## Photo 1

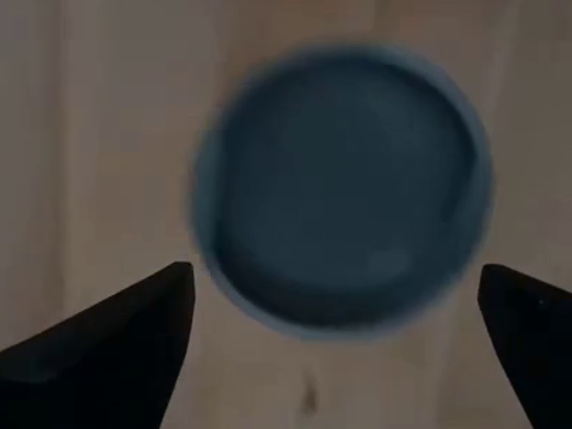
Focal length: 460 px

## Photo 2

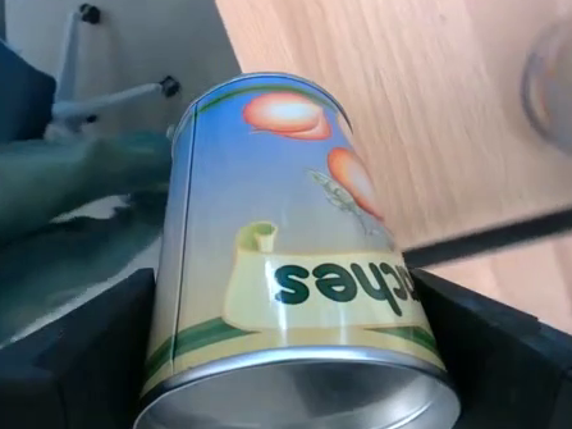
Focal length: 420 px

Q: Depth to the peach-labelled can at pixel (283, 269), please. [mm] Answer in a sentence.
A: The peach-labelled can at pixel (283, 269) is at a depth of 83 millimetres.
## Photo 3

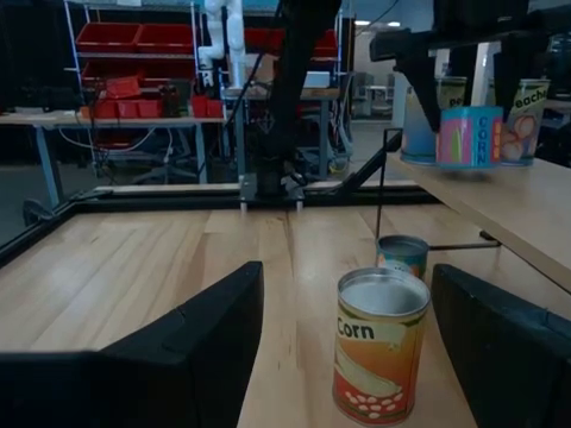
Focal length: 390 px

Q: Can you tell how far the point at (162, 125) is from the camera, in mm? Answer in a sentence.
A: The depth of the point at (162, 125) is 3078 millimetres.
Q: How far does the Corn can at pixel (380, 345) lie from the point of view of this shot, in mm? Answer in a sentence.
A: Looking through the camera, the Corn can at pixel (380, 345) is about 262 millimetres away.
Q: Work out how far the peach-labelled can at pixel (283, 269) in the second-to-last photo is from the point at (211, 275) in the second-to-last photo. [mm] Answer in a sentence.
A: The 3D distance between the peach-labelled can at pixel (283, 269) in the second-to-last photo and the point at (211, 275) in the second-to-last photo comes to 15 millimetres.
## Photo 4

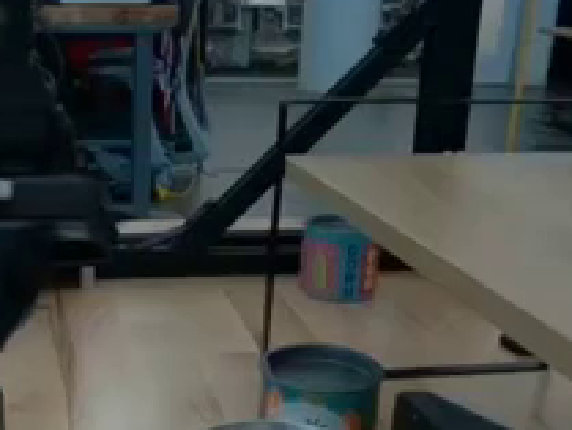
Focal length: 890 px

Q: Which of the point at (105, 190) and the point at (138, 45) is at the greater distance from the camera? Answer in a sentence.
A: Given the point at (105, 190) and the point at (138, 45), the farther one from the lens is the point at (138, 45).
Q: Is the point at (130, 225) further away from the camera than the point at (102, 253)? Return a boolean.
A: true
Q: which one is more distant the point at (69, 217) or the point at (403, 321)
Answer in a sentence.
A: Between the point at (69, 217) and the point at (403, 321), the one lying at greater depth is the point at (403, 321).
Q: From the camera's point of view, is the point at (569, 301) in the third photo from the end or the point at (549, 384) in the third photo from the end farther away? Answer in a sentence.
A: Of the point at (549, 384) in the third photo from the end and the point at (569, 301) in the third photo from the end, the more distant from the viewpoint is the point at (569, 301) in the third photo from the end.
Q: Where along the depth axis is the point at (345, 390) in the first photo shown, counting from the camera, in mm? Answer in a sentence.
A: Looking through the camera, the point at (345, 390) in the first photo shown is about 178 millimetres away.
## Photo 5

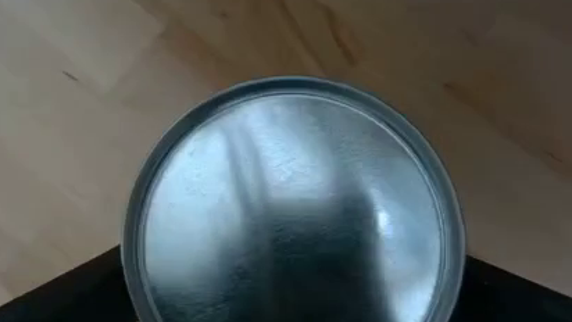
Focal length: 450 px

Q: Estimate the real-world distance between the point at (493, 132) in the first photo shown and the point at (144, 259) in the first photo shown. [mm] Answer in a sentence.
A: The 3D distance between the point at (493, 132) in the first photo shown and the point at (144, 259) in the first photo shown comes to 128 millimetres.
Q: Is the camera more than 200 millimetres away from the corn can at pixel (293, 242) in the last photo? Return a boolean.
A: false
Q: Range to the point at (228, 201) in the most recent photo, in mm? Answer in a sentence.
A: Looking through the camera, the point at (228, 201) in the most recent photo is about 86 millimetres away.
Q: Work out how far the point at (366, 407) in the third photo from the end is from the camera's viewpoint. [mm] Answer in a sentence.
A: The point at (366, 407) in the third photo from the end has a depth from the camera of 278 millimetres.
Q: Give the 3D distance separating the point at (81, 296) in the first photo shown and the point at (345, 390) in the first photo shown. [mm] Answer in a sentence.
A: Measured in 3D, the distance from the point at (81, 296) in the first photo shown to the point at (345, 390) in the first photo shown is 103 millimetres.
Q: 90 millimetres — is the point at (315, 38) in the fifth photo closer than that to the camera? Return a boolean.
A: false
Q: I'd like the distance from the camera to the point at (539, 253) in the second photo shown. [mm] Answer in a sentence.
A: From where the picture was taken, the point at (539, 253) in the second photo shown is about 347 millimetres away.
